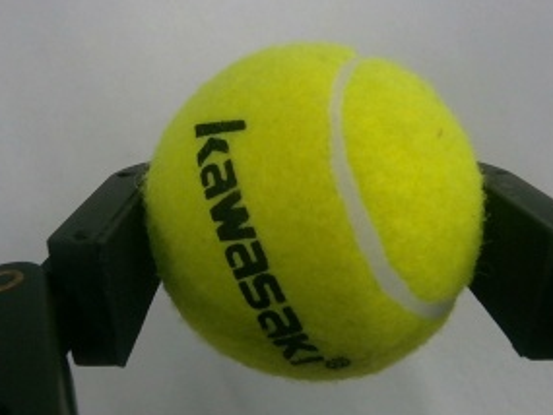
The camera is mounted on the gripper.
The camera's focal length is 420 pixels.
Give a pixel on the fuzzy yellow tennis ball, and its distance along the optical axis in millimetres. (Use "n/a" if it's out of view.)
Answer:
<313, 214>, 67 millimetres
